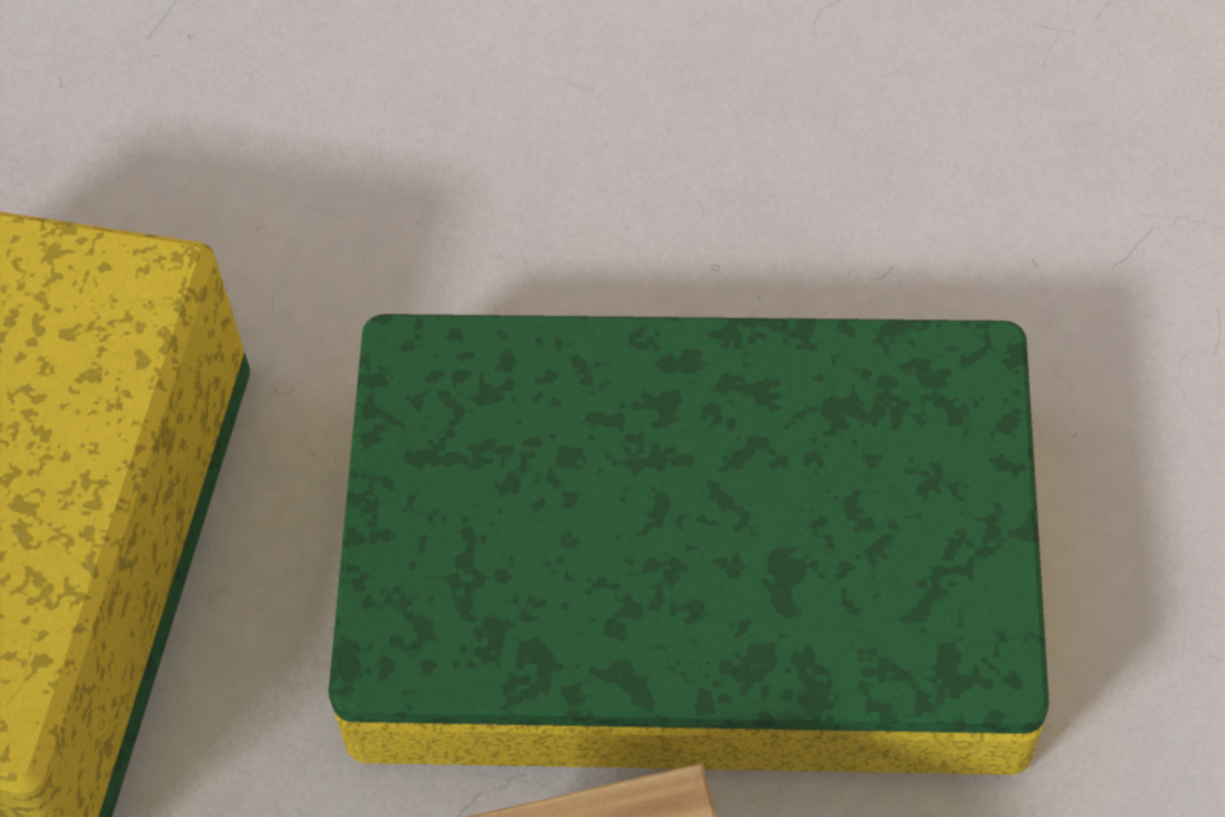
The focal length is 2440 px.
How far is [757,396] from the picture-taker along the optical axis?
39.5cm

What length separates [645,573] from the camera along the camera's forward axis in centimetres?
38.0

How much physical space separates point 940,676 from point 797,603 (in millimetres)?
25

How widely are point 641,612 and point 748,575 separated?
0.018 metres

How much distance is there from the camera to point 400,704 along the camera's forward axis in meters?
0.370

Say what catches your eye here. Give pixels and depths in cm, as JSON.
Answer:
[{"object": "sponge", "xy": [691, 545], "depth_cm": 38.2}]

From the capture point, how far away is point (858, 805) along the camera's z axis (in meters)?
0.386

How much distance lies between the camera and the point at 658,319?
0.403 metres

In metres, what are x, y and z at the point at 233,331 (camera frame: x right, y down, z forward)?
(-0.064, -0.013, 0.412)

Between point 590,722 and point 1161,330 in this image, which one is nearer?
point 590,722

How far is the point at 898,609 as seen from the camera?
37.6cm

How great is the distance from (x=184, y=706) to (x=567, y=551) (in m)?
0.070

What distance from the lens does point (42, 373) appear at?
383 millimetres

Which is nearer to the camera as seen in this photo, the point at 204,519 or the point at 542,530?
the point at 542,530

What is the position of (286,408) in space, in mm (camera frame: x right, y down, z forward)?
(-57, 0, 424)

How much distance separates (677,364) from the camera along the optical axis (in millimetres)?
398

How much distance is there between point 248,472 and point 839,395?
103mm

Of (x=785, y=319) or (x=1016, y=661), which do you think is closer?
(x=1016, y=661)
